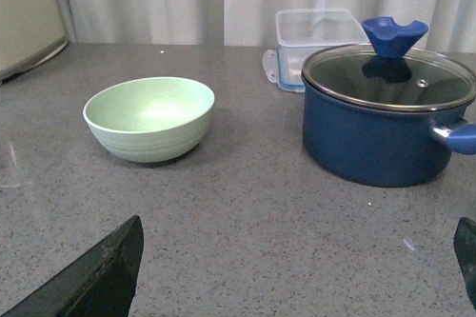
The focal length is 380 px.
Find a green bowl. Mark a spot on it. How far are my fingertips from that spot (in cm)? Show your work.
Where the fingertips would meet: pixel (290, 226), depth ≈ 10.0 cm
Green bowl: pixel (147, 120), depth ≈ 44.6 cm
Ahead = object depth - fingertip depth = 44.6 - 10.0 = 34.6 cm
Right of the fingertips ≈ -14.1 cm
Down from the fingertips ≈ -4.8 cm
Straight-line distance = √(ahead² + right² + down²) = √(34.6² + (-14.1)² + (-4.8)²) = 37.7 cm
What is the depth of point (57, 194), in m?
0.353
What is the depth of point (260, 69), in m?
0.628
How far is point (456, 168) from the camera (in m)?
0.382
